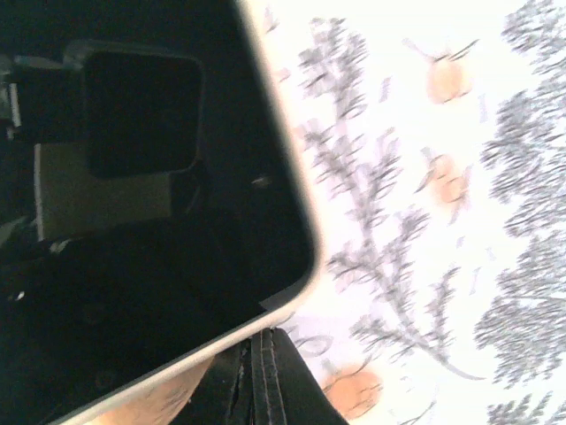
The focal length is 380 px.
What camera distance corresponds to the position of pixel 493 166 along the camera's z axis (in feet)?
0.374

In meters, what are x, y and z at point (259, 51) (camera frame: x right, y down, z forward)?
(-0.005, -0.034, 0.079)

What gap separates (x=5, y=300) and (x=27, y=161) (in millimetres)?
27

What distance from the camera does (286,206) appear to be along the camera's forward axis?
9.0 cm

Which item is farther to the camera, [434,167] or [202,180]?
[434,167]

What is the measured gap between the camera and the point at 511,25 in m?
0.104

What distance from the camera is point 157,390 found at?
0.088 metres

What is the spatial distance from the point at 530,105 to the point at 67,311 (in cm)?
13.1

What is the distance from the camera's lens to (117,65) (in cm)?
6.7

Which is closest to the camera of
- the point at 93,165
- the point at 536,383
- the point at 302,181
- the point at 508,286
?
the point at 93,165

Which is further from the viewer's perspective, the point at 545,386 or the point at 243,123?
the point at 545,386

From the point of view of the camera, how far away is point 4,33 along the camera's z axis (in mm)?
60

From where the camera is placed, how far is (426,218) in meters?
0.109

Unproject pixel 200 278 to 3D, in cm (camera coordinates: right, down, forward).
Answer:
(-1.9, 1.5, 8.3)

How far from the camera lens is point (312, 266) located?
98 mm

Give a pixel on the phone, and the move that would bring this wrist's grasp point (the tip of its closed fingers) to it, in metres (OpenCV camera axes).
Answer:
(95, 203), offset (-0.030, -0.037, -0.024)

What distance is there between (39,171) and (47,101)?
0.013 meters

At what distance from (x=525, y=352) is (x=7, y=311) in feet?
0.533
